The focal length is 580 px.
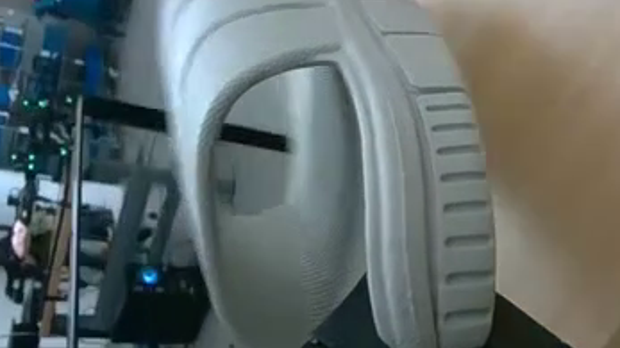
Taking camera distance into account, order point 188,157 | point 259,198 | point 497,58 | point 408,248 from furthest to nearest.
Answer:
1. point 497,58
2. point 259,198
3. point 188,157
4. point 408,248

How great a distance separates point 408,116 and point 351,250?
0.194 feet

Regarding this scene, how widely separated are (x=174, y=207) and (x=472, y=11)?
3.469 m

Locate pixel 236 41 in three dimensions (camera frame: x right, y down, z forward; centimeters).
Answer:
(-1.3, -2.3, 10.4)

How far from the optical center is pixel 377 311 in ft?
0.252

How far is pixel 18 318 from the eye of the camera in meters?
3.968

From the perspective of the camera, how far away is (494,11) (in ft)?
0.780

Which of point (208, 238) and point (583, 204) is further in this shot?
point (583, 204)

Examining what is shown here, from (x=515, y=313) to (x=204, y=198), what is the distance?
0.059 metres

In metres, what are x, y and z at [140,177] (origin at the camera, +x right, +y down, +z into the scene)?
(-0.939, 0.023, 3.340)

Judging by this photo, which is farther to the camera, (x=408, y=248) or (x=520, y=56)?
(x=520, y=56)

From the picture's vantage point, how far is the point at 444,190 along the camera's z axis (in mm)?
79

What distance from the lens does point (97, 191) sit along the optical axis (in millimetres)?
3447

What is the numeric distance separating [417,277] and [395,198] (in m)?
0.011

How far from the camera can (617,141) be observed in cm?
17.4

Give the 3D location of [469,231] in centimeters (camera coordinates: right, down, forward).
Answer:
(2.2, 0.8, 7.8)

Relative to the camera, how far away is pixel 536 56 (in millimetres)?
212

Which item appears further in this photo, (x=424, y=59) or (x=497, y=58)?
(x=497, y=58)

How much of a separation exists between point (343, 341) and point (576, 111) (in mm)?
152

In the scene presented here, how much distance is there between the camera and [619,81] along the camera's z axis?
0.178 m

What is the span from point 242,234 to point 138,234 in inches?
139.49

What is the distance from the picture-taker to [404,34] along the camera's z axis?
0.096m

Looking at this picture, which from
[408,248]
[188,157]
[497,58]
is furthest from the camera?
[497,58]
